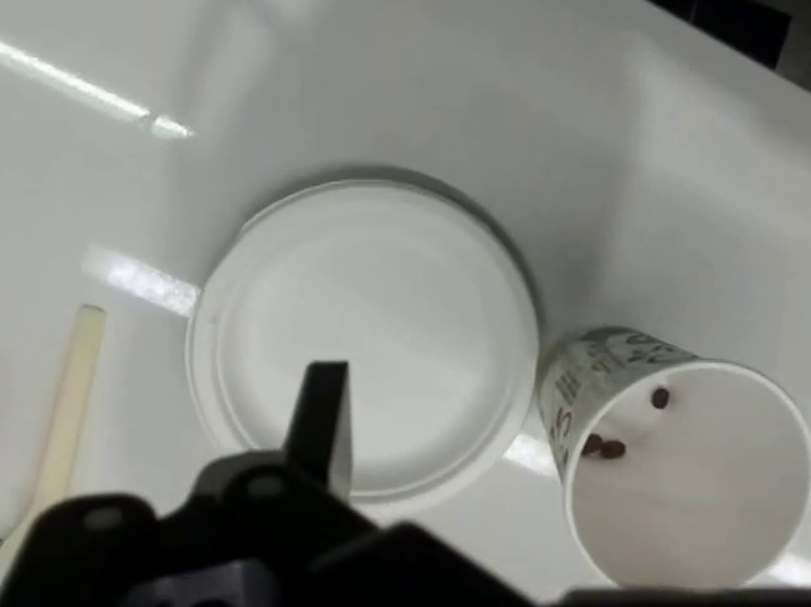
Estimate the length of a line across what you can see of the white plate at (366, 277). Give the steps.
Actual size ~ 14.8 cm
Edge pixels: (216, 269), (527, 410)
Apparent size = sqrt((527 - 216)**2 + (410 - 269)**2) = 341 px
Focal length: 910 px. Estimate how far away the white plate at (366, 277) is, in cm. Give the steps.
Distance = focal length * actual size / apparent size = 910 * 14.8 / 341 = 39.5 cm
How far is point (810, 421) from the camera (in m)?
0.43
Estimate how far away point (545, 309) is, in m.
0.41
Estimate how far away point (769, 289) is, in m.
0.41
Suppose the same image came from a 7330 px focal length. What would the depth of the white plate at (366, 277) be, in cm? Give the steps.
Distance = focal length * actual size / apparent size = 7330 * 14.8 / 341 = 318.1 cm
